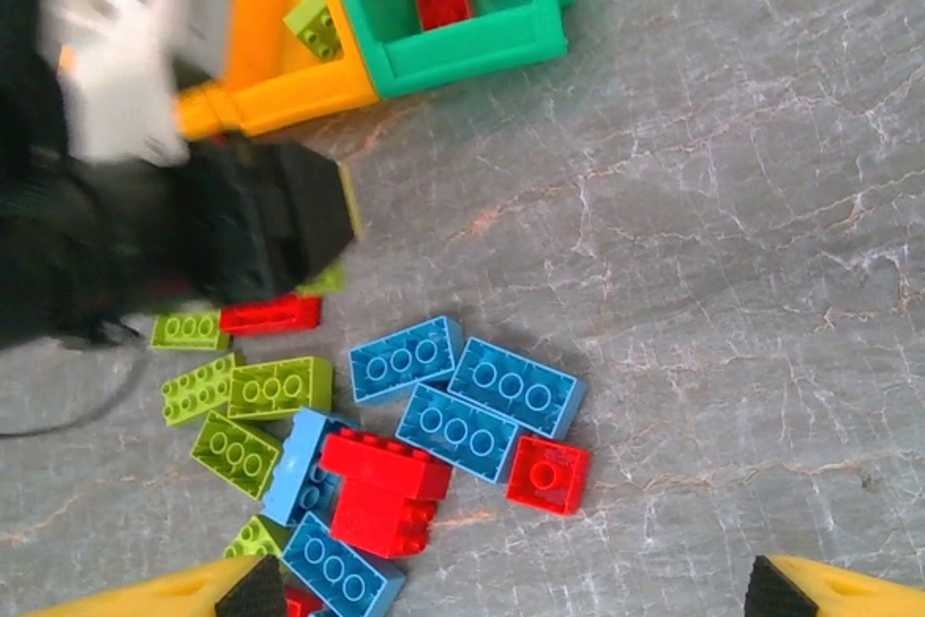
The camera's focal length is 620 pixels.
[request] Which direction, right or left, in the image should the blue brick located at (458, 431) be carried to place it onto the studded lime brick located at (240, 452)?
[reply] left
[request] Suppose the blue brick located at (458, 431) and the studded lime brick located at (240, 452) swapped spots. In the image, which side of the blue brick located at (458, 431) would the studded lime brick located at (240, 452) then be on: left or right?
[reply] right
